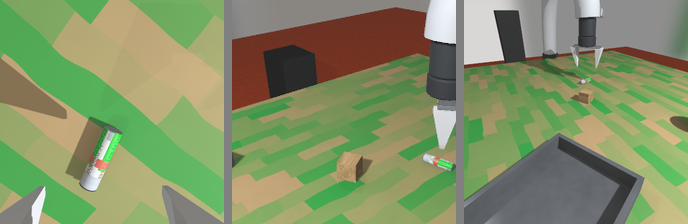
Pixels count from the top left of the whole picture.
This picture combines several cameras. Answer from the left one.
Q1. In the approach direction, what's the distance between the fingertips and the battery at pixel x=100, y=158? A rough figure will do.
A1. I'd say 4 cm.

